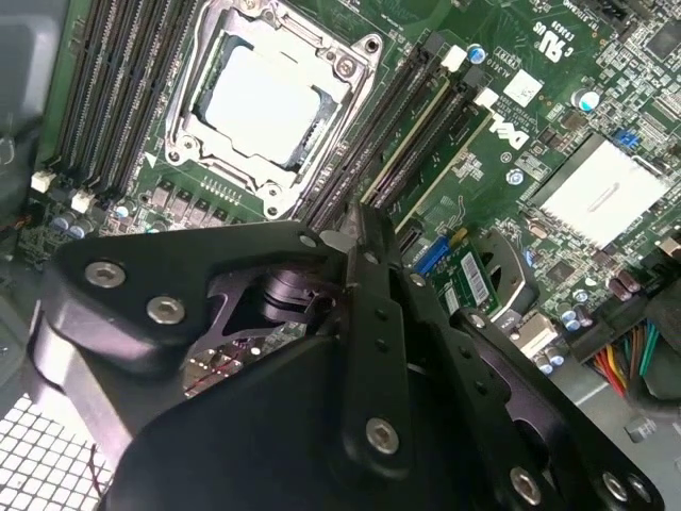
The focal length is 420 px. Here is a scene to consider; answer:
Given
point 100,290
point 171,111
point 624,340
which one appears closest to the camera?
point 100,290

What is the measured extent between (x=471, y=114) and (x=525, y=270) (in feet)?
0.225

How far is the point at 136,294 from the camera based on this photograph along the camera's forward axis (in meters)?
0.071

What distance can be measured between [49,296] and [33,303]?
216mm

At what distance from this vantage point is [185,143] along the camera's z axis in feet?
0.668

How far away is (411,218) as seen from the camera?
0.734 feet

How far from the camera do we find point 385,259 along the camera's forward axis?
13.0cm

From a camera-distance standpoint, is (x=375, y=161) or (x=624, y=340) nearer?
(x=375, y=161)

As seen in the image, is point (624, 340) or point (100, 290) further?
point (624, 340)

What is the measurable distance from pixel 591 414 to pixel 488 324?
0.173 metres

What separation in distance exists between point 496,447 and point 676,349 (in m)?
0.181

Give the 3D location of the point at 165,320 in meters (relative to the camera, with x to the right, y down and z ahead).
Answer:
(-0.029, 0.011, 0.069)

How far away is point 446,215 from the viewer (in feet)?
0.731

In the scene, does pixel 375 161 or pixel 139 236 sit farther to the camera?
pixel 375 161

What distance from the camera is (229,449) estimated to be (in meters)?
0.058

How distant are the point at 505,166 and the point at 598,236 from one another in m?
0.060

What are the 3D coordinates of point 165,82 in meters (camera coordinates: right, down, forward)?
(-0.080, -0.079, 0.193)

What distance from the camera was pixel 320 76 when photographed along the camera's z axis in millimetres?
184

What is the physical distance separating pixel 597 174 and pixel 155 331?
20.4 cm

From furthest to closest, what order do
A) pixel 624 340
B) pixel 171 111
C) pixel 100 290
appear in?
pixel 624 340, pixel 171 111, pixel 100 290

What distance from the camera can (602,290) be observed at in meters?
0.242

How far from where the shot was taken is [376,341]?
84 millimetres

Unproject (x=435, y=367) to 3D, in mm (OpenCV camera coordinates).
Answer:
(21, 25, 93)
